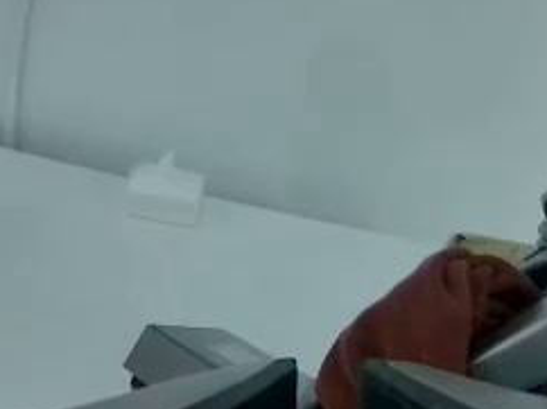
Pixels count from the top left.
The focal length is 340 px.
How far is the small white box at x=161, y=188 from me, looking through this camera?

About 16.7 inches.

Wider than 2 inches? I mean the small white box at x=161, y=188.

Yes.

